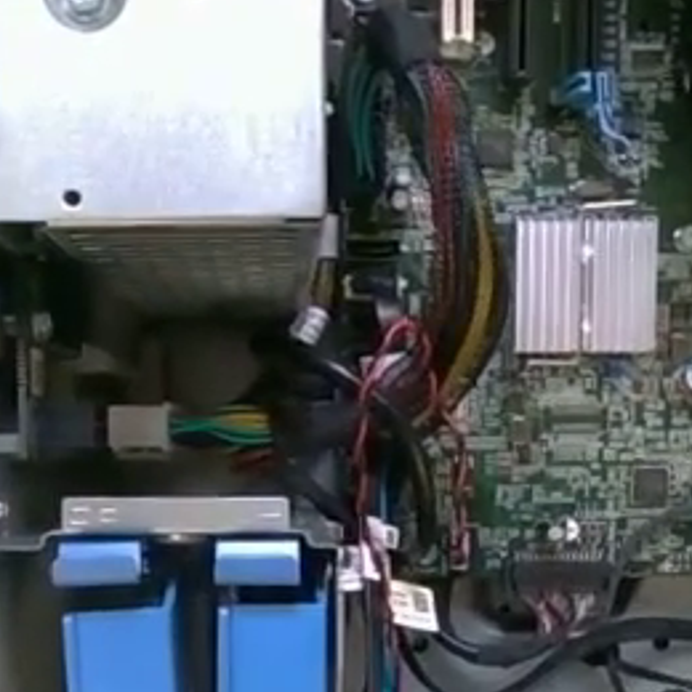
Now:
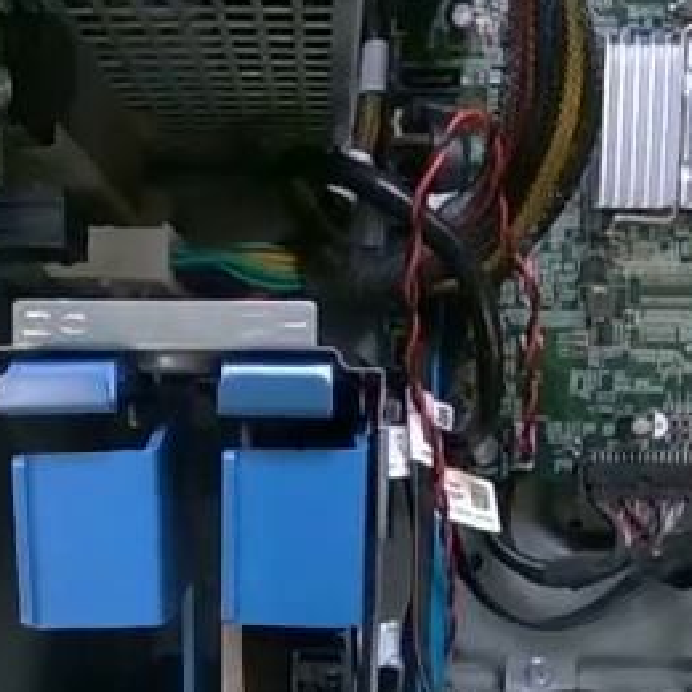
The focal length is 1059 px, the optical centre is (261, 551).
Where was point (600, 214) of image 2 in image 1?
[517, 357]
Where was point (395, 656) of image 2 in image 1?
out of view
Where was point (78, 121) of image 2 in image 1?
[97, 331]
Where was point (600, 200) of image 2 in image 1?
[516, 347]
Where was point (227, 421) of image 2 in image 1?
[222, 587]
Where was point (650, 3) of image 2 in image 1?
[554, 185]
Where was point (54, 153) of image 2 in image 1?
[81, 361]
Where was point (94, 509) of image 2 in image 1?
[125, 652]
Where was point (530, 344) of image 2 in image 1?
[463, 465]
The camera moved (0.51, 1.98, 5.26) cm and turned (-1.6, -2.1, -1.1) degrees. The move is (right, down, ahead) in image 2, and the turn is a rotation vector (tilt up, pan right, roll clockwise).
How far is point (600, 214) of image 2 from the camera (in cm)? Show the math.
Match in image 1: (517, 357)
Lens distortion: small
Corrected for the turn = (517, 357) rotated by (1.6, 2.1, 1.1) degrees = (564, 330)
Shift in y = 330 − 214 = 116 px
Pixels from centre = 330 − 551 = -221 px
Depth = (focal length × move down − pixels from centre × move ahead) / shift = (1059 × 1.98 − (-221) × 5.26) / 116 = (2096.82 − (-1162.46)) / 116 = 3259.28 / 116 = 28.1 cm
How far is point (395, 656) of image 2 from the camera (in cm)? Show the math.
Match in image 1: out of view, so can't triangulate
Depth ≈ 21.3 cm
